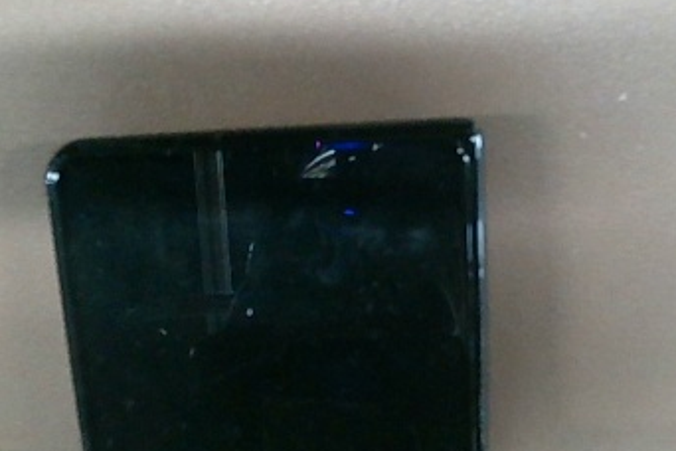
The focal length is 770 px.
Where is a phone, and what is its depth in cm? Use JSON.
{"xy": [273, 287], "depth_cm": 12.0}
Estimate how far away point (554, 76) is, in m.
0.128
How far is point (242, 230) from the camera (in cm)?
11.8
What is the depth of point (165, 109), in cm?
13.2
